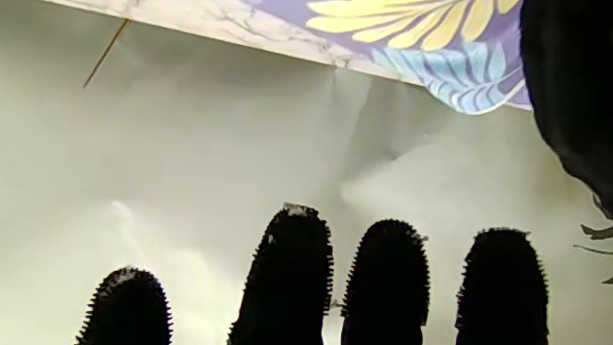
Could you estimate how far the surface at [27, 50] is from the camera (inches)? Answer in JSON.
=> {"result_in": 24.9}
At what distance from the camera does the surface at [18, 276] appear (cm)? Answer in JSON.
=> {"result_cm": 59.9}
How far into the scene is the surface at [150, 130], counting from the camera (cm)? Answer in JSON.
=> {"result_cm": 66.3}
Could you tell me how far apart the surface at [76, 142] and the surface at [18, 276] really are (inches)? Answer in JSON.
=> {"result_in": 6.4}
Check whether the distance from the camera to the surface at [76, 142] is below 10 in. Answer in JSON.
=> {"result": false}
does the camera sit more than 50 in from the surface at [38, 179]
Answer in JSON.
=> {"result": false}
